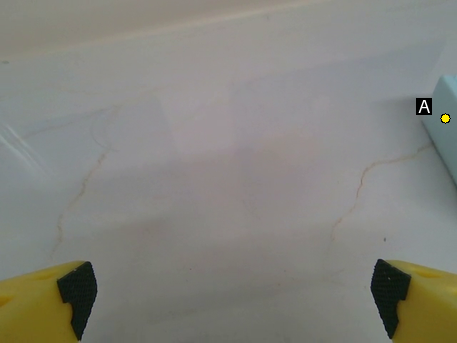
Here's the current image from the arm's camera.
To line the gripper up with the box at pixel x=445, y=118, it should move 15 cm right and 2 cm up.
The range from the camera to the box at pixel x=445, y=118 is 19 cm.
